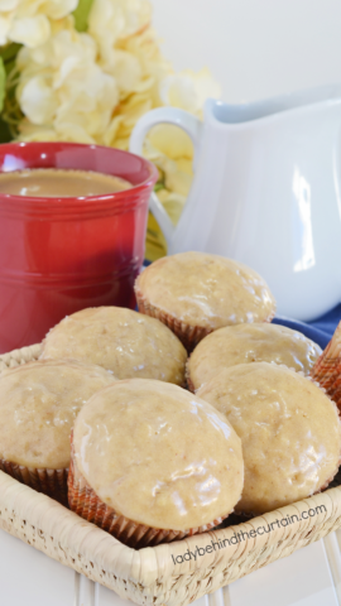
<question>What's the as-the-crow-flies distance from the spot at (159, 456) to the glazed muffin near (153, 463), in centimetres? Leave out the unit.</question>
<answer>0.4</answer>
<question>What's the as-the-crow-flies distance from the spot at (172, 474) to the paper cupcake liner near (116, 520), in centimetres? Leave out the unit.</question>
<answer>2.8</answer>
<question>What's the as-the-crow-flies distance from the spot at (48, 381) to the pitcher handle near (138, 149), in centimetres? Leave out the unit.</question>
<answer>26.1</answer>
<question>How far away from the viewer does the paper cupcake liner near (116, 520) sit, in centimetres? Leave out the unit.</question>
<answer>36.8</answer>
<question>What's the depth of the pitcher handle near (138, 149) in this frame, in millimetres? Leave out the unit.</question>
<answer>649</answer>
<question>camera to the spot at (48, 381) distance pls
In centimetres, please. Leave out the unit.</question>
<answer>43.0</answer>
